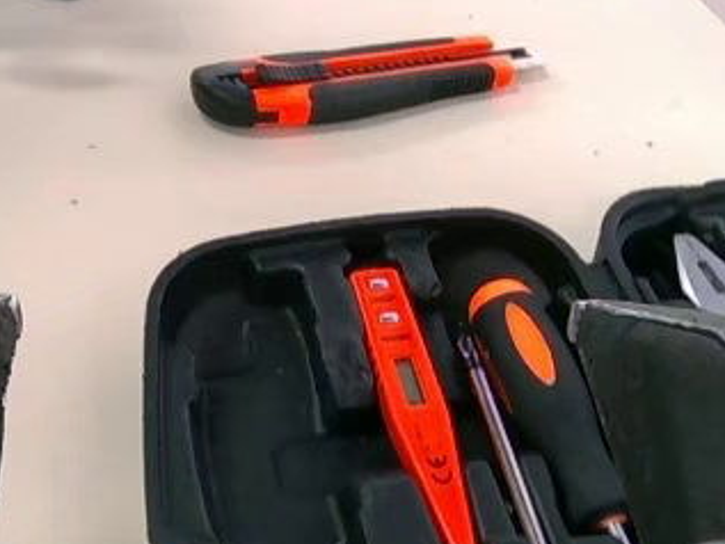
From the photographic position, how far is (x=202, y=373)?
26.6cm

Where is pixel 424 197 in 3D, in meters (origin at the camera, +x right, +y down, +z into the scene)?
(0.023, -0.028, 0.350)

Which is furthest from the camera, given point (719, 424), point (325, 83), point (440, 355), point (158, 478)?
point (325, 83)

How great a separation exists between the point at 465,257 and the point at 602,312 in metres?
0.205

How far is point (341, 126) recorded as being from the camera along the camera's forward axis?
373mm

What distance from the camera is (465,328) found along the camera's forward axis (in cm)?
28.6

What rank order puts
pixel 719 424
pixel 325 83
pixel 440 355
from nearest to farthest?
pixel 719 424 < pixel 440 355 < pixel 325 83

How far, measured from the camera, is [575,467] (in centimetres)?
25.1

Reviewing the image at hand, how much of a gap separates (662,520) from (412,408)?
169mm

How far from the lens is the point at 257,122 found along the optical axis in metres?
0.360

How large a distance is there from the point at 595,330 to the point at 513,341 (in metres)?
0.173

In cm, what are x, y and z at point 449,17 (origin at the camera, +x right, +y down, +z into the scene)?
(4.0, -11.9, 44.0)

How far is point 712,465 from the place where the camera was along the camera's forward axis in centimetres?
8.0

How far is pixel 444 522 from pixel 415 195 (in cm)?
14.7

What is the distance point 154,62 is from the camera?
39.1cm

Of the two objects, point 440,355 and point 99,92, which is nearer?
point 440,355

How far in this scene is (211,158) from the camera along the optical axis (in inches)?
13.87

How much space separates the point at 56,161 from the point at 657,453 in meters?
0.296

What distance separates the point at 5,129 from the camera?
0.351 metres

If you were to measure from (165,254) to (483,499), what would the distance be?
139 millimetres

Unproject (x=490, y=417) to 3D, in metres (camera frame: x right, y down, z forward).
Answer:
(0.035, 0.041, 0.262)

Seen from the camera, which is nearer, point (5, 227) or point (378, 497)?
point (378, 497)

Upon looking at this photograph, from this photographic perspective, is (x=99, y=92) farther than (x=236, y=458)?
Yes
